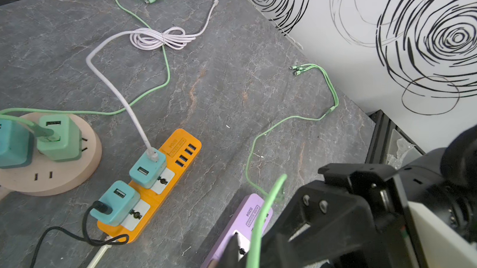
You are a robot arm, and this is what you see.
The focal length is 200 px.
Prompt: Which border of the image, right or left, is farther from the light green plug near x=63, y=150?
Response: right

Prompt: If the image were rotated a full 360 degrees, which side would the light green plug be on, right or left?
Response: left

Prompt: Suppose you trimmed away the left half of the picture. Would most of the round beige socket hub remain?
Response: no

